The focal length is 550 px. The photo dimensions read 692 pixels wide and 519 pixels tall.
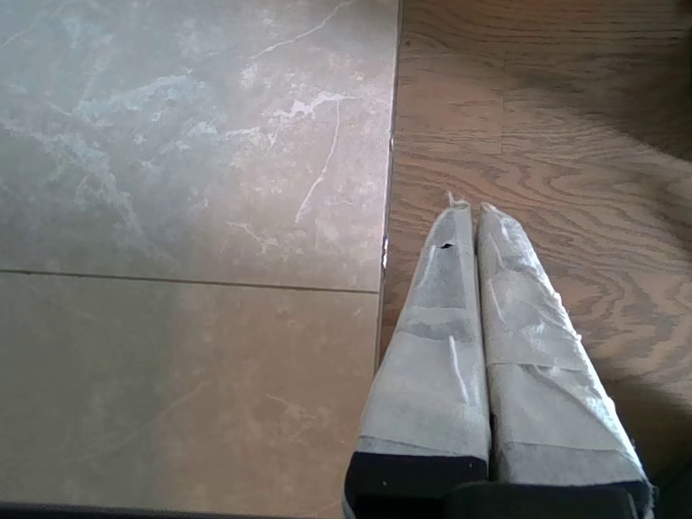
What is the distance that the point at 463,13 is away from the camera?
636mm

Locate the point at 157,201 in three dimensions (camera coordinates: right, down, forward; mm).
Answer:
(-213, -67, 659)

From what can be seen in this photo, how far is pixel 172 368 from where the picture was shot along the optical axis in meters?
0.634

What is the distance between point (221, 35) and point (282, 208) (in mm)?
230

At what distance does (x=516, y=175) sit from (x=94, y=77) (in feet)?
1.701

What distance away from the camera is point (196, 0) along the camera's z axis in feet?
2.255

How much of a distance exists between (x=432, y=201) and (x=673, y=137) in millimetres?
295

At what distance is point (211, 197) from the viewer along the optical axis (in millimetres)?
651

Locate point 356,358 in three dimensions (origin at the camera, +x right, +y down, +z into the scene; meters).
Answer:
(0.016, 0.110, 0.606)

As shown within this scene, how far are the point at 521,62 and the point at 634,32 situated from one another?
14.3 centimetres

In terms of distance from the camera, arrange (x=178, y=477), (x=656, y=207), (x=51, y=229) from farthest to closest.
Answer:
(x=51, y=229) > (x=178, y=477) > (x=656, y=207)

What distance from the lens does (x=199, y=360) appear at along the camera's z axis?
2.068ft

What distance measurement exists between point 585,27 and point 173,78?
50.1cm

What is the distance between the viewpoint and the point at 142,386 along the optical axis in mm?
638

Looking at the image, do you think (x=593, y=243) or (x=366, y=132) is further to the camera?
(x=366, y=132)

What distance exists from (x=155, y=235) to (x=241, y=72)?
8.56 inches

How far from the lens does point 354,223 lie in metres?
0.626

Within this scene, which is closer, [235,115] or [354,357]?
[354,357]

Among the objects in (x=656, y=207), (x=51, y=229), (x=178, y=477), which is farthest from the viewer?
(x=51, y=229)

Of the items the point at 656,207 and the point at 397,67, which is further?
the point at 397,67

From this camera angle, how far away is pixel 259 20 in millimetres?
673

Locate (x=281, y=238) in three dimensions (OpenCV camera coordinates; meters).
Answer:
(-0.069, -0.024, 0.634)

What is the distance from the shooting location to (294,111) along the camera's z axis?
2.139 ft
